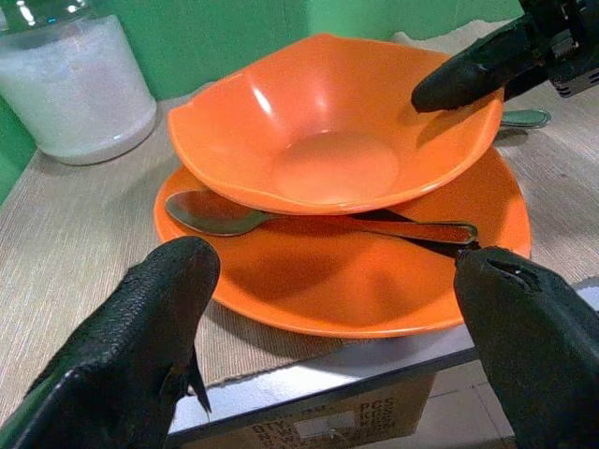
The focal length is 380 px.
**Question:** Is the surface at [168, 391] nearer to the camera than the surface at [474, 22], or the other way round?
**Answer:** surface at [168, 391]

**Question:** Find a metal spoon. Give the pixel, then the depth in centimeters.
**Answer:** [235, 217], 23.4 centimetres

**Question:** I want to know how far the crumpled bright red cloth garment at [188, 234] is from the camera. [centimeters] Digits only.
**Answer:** Not in this picture

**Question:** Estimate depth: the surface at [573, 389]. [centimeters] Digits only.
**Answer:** 6.0

